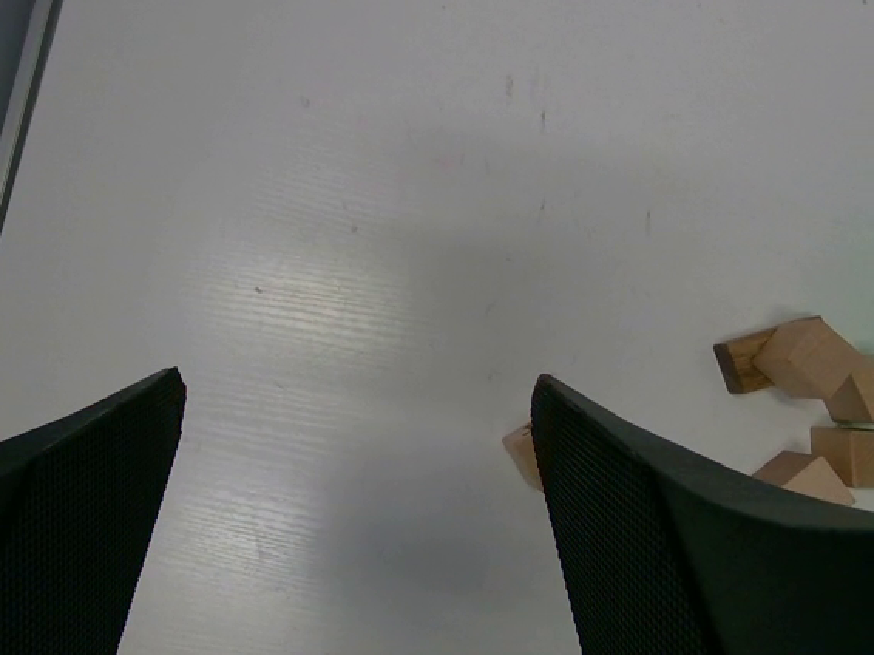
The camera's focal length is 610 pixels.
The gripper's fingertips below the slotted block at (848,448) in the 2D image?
No.
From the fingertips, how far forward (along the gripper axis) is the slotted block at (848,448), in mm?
Roughly 68 millimetres.
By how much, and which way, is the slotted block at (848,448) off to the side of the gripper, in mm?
257 millimetres to the right to line up with the slotted block at (848,448).
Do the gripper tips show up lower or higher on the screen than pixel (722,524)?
In the image, the gripper tips appear higher than pixel (722,524).
